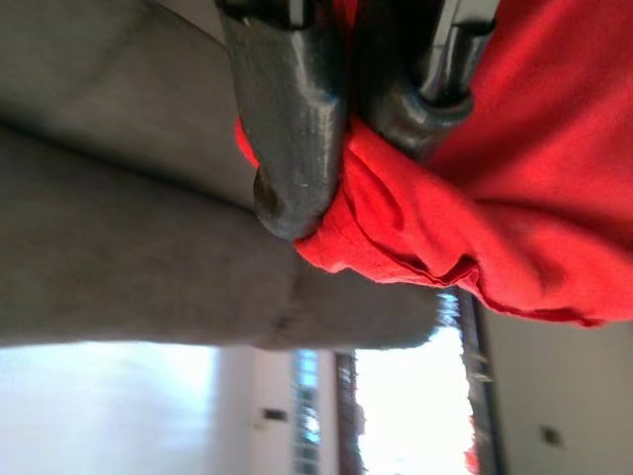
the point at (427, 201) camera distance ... 6.5 cm
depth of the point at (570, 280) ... 10.4 cm
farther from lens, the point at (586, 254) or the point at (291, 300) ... The point at (291, 300)
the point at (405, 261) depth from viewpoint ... 7.5 cm
